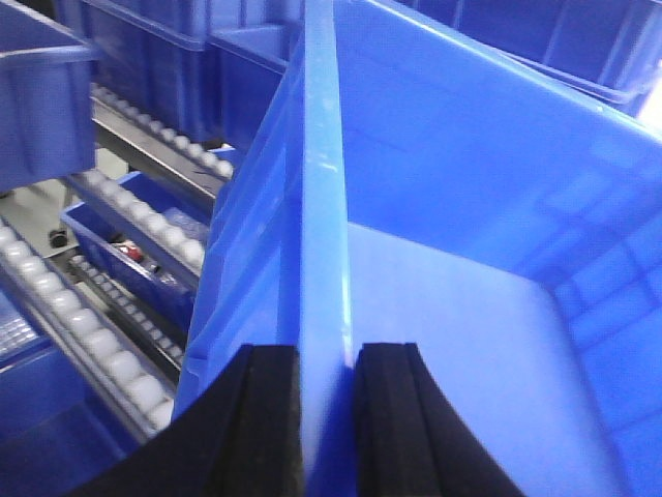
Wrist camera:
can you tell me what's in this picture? a close-up of the rim of an empty-looking blue bin between dark gripper fingers, with rows of white rollers and more blue bins behind it.
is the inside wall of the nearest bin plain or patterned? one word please plain
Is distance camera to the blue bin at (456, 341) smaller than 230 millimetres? no
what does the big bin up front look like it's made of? blue plastic
